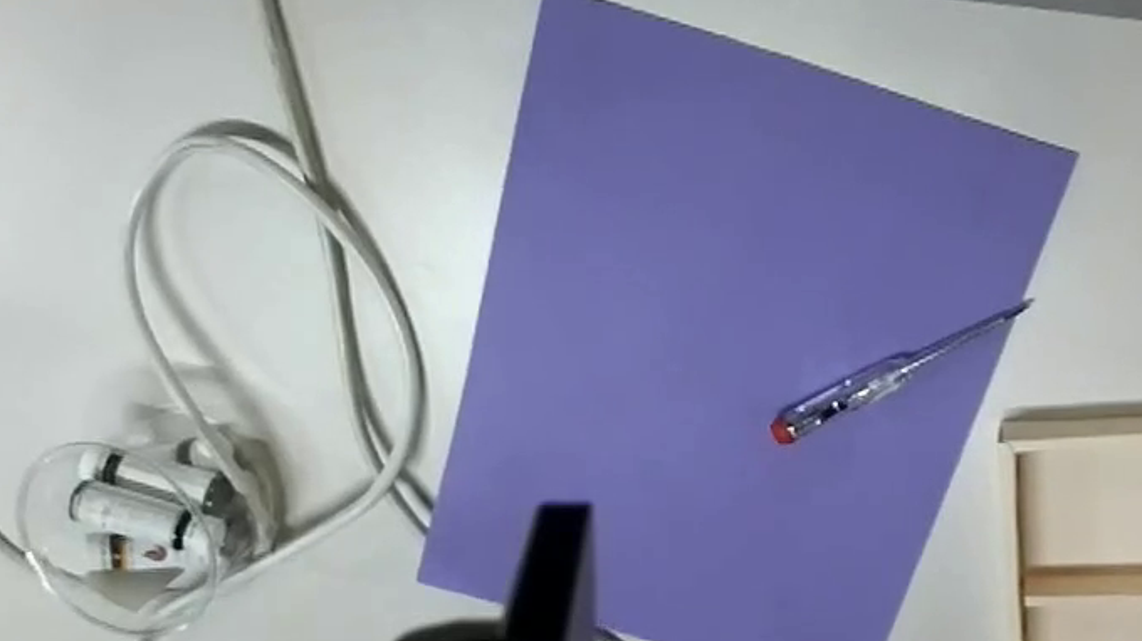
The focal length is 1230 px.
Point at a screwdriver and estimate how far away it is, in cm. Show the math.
Position in the image: (865, 388)
Opposite edges: (772, 434), (1029, 303)
Size in the image = √((1029 − 772)² + (434 − 303)²) = 288 px
Real size ≈ 14.1 cm
Distance from the camera = focal length × real size ÷ size in the image = 1230 × 14.1 ÷ 288 = 60.2 cm
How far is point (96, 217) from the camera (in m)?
0.68
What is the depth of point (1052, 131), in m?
0.56
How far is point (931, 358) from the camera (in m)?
0.60
